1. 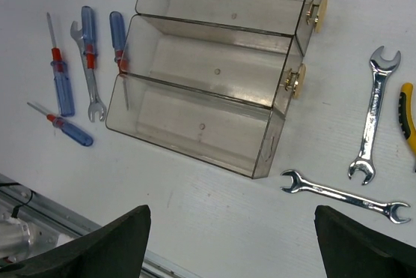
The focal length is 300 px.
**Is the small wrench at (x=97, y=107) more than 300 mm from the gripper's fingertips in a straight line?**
yes

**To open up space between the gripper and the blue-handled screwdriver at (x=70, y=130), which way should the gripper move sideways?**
right

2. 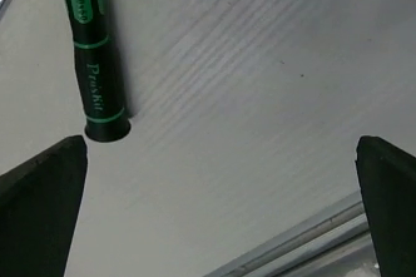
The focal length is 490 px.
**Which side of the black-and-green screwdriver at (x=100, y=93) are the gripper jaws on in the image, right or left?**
right

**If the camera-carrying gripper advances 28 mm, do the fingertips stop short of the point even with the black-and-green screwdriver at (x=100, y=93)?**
yes

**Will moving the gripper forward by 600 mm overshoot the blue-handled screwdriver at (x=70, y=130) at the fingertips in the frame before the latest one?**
yes

